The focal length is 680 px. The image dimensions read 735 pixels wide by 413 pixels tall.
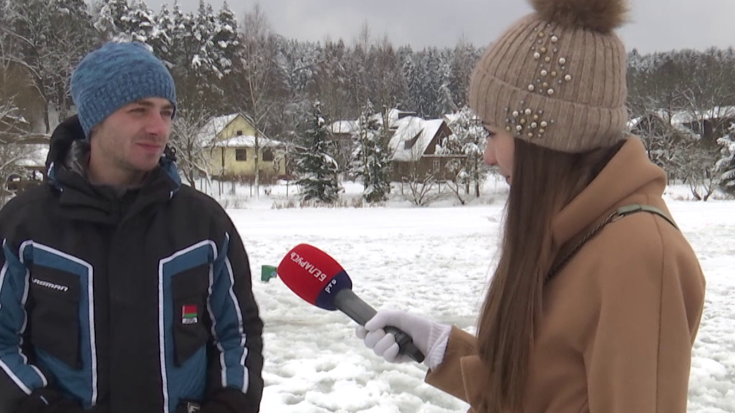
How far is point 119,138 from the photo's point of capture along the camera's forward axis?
211 cm

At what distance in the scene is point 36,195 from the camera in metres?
2.03

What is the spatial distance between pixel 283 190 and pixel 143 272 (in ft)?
132

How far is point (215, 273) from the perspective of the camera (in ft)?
7.09

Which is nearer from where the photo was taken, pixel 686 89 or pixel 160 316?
pixel 160 316

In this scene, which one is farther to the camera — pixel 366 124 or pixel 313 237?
pixel 366 124

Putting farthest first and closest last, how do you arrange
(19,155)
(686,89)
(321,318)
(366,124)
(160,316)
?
(686,89) > (366,124) > (19,155) > (321,318) > (160,316)

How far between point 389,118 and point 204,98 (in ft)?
34.5

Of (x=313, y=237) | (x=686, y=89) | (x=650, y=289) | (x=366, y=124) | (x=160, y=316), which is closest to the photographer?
(x=650, y=289)

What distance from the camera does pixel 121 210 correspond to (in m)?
2.05

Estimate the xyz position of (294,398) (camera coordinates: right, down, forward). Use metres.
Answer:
(-0.55, 1.45, 5.06)

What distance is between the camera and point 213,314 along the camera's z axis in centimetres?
217

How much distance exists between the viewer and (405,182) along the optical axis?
120ft

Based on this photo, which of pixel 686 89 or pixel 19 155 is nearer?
pixel 19 155

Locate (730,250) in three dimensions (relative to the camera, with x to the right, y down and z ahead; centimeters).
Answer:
(699, 85, 1283)

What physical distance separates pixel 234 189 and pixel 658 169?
126ft

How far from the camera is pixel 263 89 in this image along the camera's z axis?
1612 inches

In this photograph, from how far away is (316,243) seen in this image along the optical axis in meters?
15.1

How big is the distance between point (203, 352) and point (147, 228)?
1.40 feet

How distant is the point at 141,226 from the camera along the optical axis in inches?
80.9

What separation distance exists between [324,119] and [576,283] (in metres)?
35.3

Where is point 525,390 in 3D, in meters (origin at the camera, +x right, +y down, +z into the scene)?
(0.34, 0.40, 1.44)

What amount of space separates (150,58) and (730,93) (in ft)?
165
